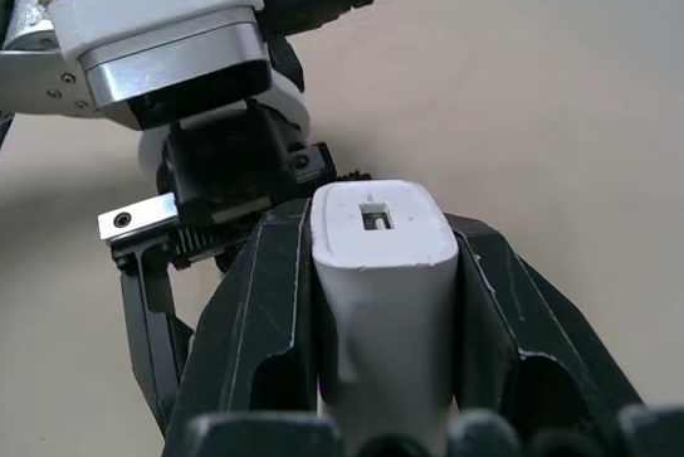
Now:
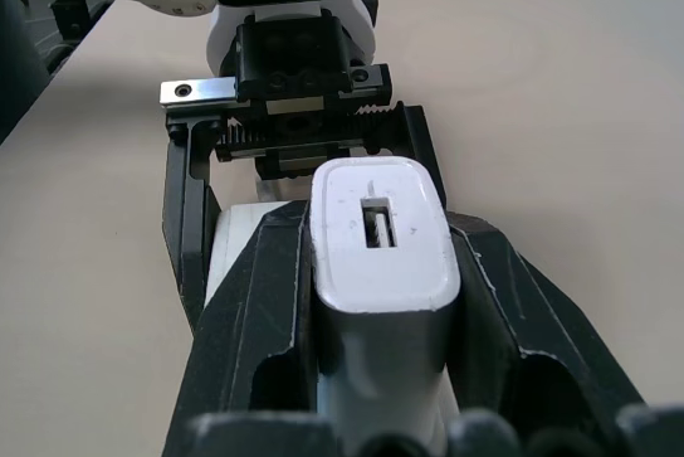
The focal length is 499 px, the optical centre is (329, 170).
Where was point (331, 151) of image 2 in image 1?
hidden
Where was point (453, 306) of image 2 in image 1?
on the gripper
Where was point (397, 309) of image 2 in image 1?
moved
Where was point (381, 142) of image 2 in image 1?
hidden
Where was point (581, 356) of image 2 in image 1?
on the gripper
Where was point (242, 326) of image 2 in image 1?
on the gripper
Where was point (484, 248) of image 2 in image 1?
on the gripper
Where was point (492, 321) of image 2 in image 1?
on the gripper
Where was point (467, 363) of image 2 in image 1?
on the gripper
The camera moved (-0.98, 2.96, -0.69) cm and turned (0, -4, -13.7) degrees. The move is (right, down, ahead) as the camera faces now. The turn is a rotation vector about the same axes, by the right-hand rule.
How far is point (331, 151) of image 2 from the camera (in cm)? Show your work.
In image 1: hidden, so can't triangulate
Estimated depth: about 18.4 cm
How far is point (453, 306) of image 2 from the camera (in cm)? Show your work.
In image 1: it moves with the camera, so can't triangulate
Estimated depth: about 7.1 cm
